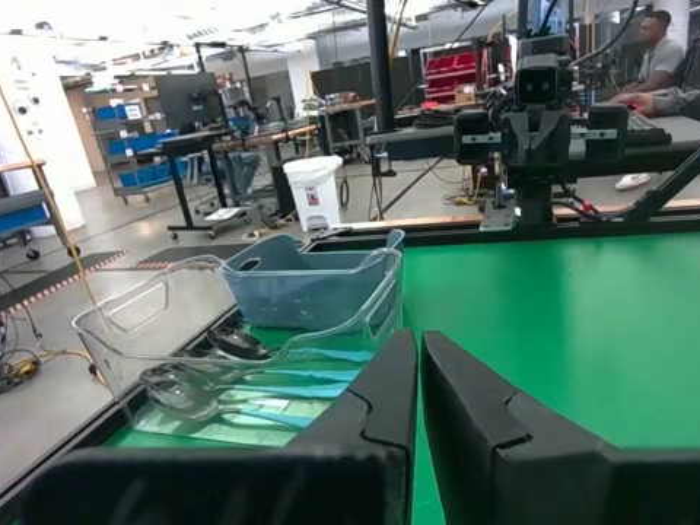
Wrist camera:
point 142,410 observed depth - 43.7 cm
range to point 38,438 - 194.9 cm
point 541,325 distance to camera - 46.2 cm
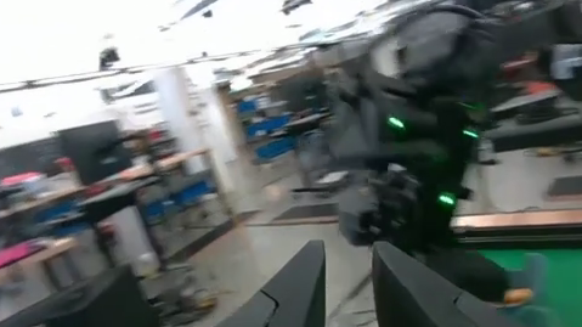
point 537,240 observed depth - 69.1 cm
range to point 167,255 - 368.9 cm
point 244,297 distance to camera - 281.0 cm
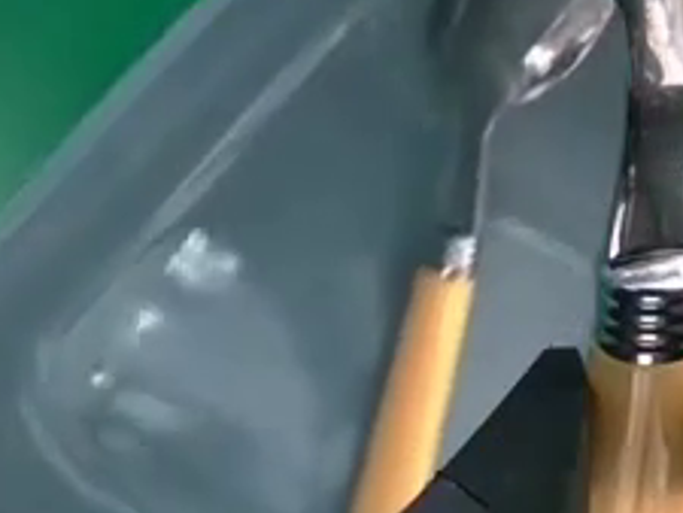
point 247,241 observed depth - 22.1 cm
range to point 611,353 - 9.2 cm
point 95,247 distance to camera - 21.2 cm
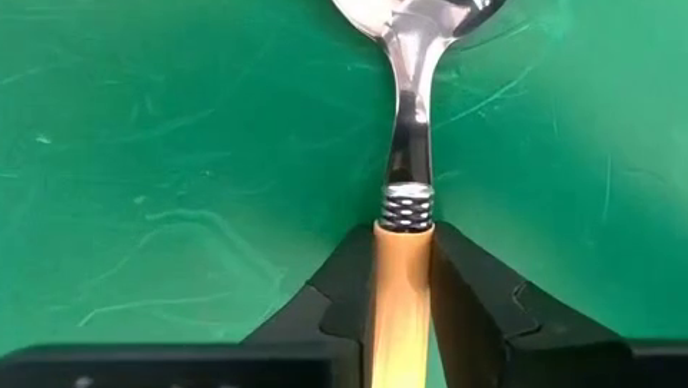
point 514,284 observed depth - 7.5 cm
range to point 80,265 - 11.3 cm
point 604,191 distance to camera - 11.0 cm
